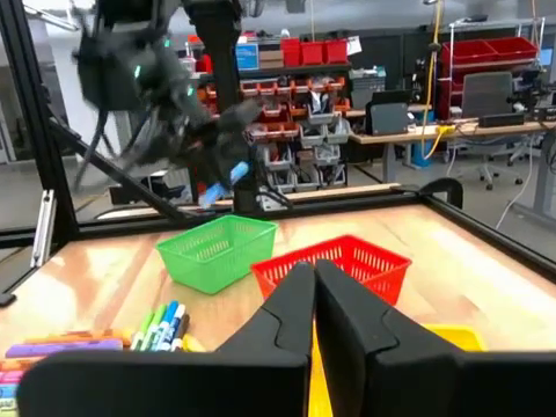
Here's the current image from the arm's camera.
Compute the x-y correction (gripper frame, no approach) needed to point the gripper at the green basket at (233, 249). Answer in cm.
Aligning the claw with the green basket at (233, 249) in gripper coordinates takes 6.3 cm left and 16.8 cm down.
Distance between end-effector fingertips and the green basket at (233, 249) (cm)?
The green basket at (233, 249) lies roughly 39.3 cm from the fingertips.
